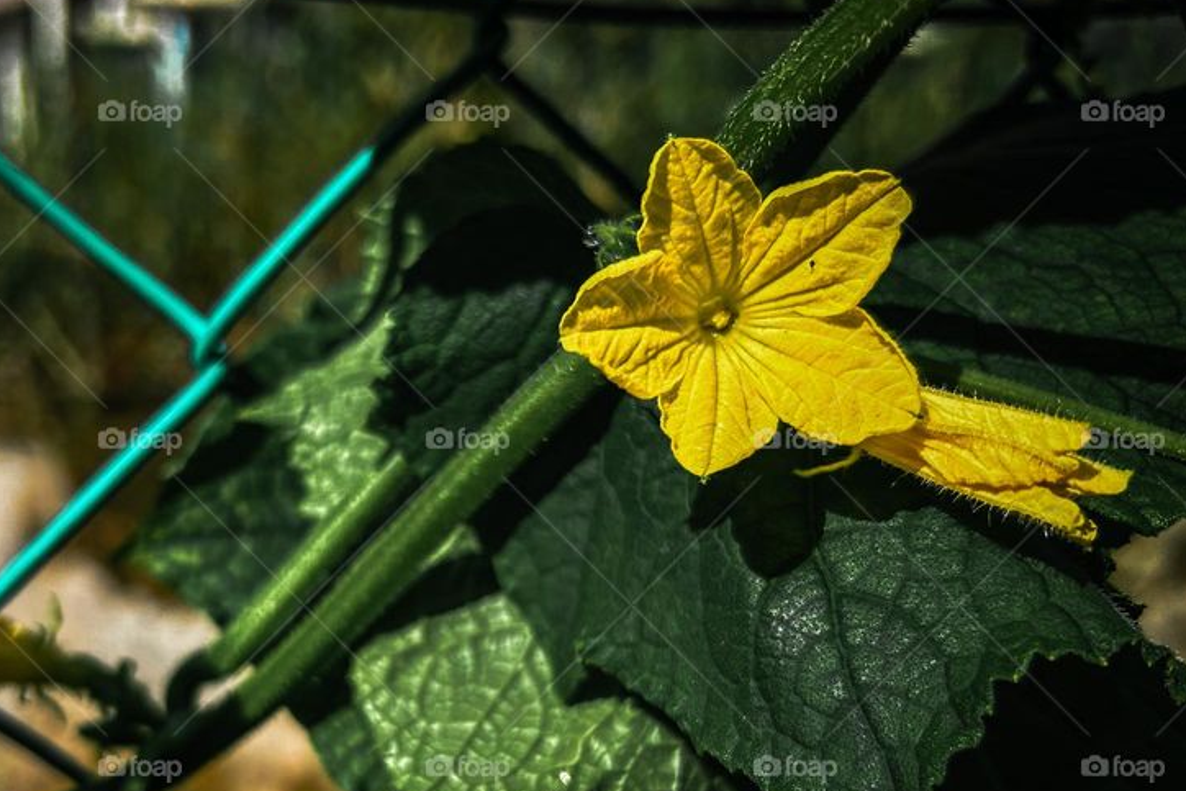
Does the hairy green stem at pixel <421, 529> fit in 2 centimetres of space side to side? (yes/no) Yes.
how wide the yellow flower at pixel <752, 307> is? About 3.5 centimetres.
Give me the range from the camera to the green leaf at pixel <611, 763>. About 27.0 centimetres.
